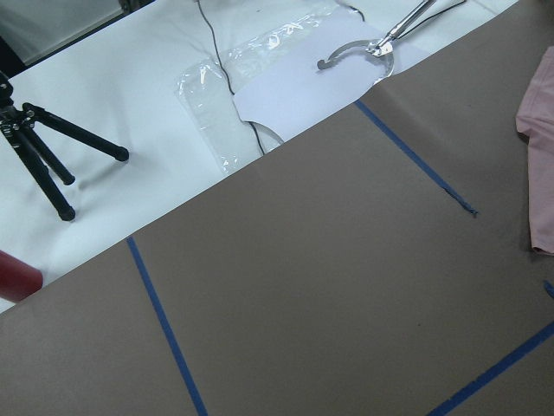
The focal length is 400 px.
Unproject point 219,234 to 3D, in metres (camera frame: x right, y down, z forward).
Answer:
(-0.082, 0.034, 0.567)

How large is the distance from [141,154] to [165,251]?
315mm

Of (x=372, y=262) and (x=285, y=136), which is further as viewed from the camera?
(x=285, y=136)

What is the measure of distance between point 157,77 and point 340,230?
2.004 feet

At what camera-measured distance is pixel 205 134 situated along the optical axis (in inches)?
31.58

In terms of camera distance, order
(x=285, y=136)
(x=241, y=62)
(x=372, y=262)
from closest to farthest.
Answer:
(x=372, y=262) → (x=285, y=136) → (x=241, y=62)

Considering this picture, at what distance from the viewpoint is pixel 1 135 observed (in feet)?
2.99

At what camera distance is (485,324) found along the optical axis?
450mm

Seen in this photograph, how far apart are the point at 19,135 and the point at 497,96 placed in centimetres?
76.3

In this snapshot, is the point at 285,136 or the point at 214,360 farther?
the point at 285,136

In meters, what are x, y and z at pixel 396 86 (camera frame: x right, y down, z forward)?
(0.187, -0.196, 0.636)

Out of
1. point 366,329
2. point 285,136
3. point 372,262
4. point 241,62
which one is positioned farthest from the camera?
point 241,62

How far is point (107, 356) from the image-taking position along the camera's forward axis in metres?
0.51

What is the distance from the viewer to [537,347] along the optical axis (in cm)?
43.0

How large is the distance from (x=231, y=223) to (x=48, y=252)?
392 mm

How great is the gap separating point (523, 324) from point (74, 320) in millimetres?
557

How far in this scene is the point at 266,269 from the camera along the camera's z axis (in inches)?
20.88

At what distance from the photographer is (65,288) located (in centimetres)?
57.0

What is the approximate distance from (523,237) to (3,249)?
0.86 meters

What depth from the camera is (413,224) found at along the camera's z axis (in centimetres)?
52.3

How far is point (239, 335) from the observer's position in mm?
495

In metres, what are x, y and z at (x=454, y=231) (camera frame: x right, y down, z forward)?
(0.224, 0.027, 0.508)

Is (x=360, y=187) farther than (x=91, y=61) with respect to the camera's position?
No
